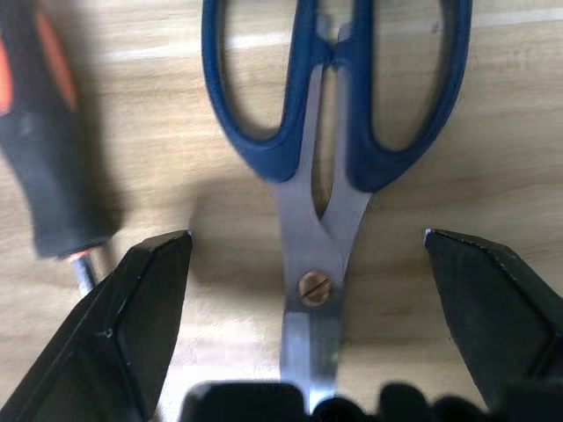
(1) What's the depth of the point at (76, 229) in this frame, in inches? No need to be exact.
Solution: roughly 4in
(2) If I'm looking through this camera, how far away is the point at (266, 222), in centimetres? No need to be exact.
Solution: roughly 11cm
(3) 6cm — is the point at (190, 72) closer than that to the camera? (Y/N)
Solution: N
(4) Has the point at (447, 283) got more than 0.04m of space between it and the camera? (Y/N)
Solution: Y
